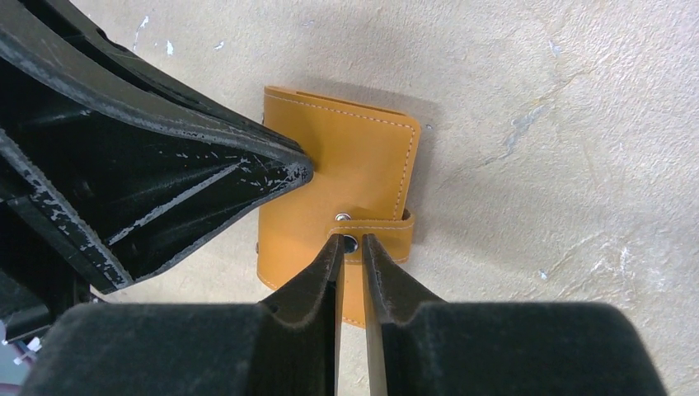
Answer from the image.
From where this photo was taken, how far away is point (491, 106) (centimetres)? Tell me briefly. -> In this image, the depth of point (491, 106) is roughly 14.0 centimeters.
Tell me the distance from the viewpoint to point (355, 142). I need it in centimetres. Tell me briefly. -> Looking through the camera, point (355, 142) is about 15.1 centimeters away.
the depth at point (673, 121) (centimetres)? Tell me briefly. -> From where the picture was taken, point (673, 121) is about 11.8 centimeters away.
distance camera point (153, 172)
I need it in centimetres. Tell me briefly. -> The estimated depth of point (153, 172) from the camera is 11.3 centimeters.
How far away from the viewer does point (386, 260) sit (centimetres)? Tell me briefly. -> Point (386, 260) has a depth from the camera of 11.0 centimeters.
Which is nearer to us in this shot, point (333, 307) or point (222, 25)? Tell me briefly. -> Measured from the camera, the closer of point (333, 307) and point (222, 25) is point (333, 307).
